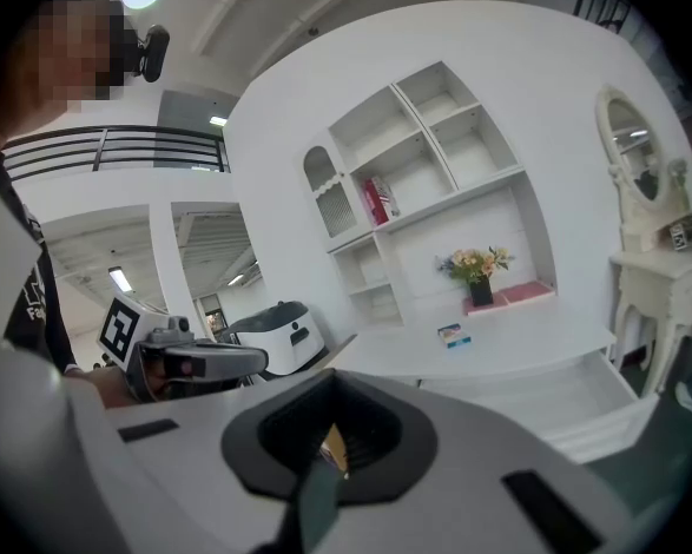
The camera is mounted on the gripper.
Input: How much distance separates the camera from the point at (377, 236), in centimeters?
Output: 84.9
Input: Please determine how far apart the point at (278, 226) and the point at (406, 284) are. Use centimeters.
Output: 119.6
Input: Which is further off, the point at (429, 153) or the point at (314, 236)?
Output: point at (314, 236)
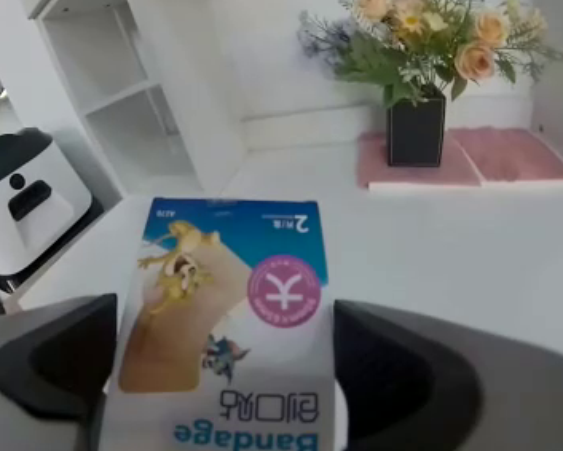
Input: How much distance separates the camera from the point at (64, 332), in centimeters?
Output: 5.1
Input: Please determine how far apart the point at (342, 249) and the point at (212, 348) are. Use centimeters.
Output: 26.0
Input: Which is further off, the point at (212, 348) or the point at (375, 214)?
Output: point at (375, 214)
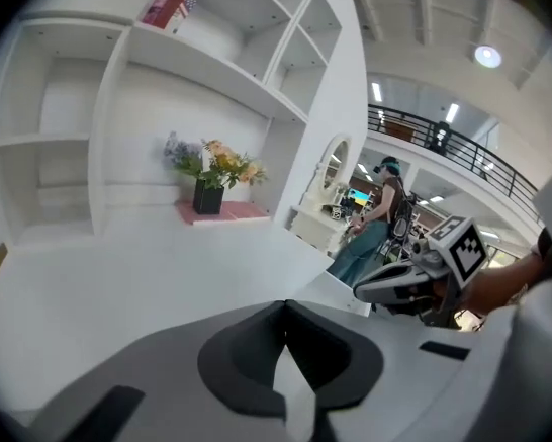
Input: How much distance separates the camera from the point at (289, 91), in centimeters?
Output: 65.2
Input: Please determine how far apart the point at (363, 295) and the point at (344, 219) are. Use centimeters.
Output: 136.7
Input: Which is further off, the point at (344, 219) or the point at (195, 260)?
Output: point at (344, 219)
